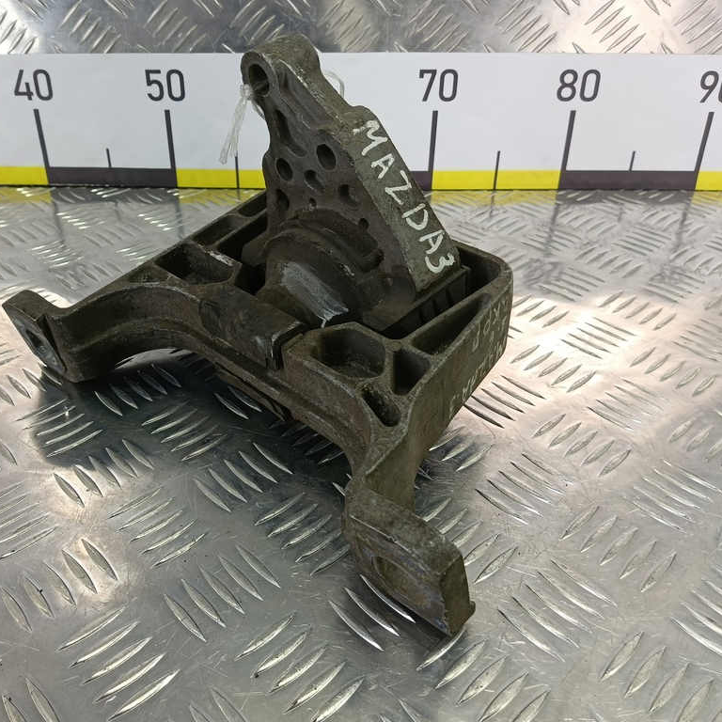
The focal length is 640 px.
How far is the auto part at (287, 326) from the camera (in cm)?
27.2
